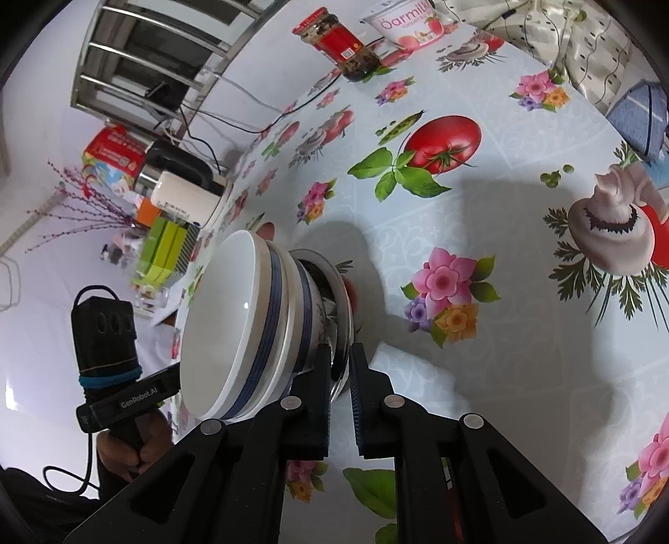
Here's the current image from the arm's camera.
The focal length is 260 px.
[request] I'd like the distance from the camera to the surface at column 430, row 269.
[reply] 146 millimetres
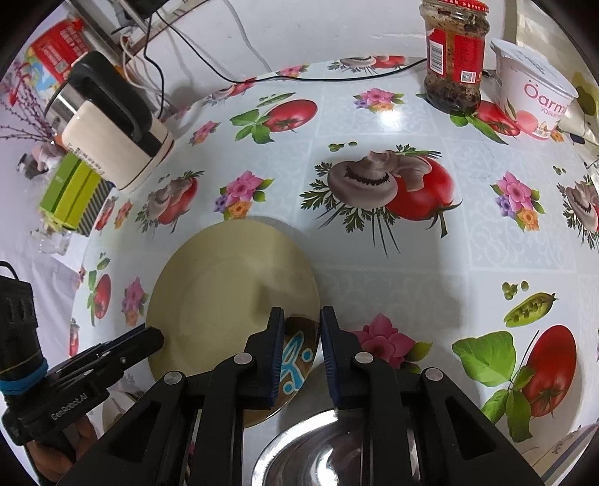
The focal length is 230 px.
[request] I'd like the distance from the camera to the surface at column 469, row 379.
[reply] 94 millimetres
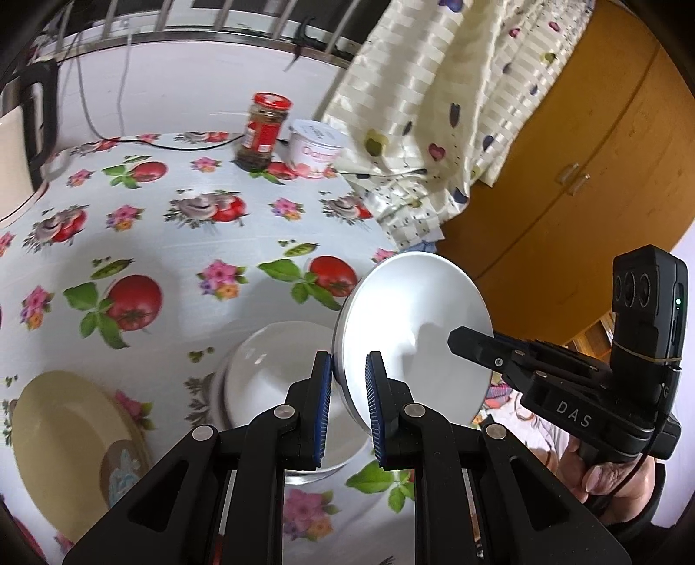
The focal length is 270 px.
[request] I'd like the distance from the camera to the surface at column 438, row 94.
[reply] 512 millimetres
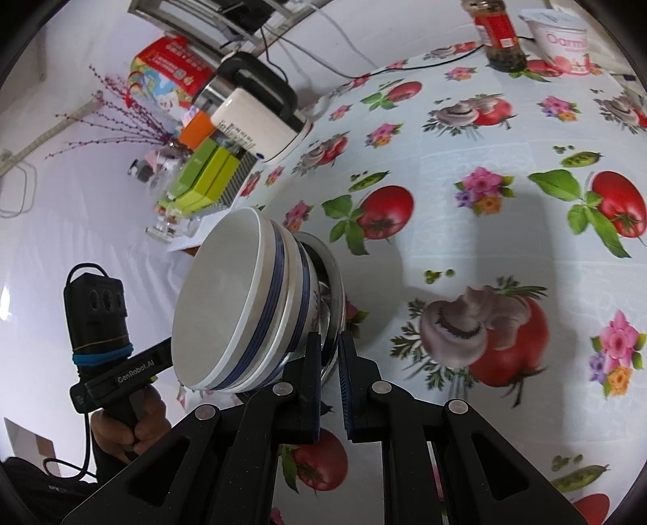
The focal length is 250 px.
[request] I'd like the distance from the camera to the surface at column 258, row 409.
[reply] 67 millimetres
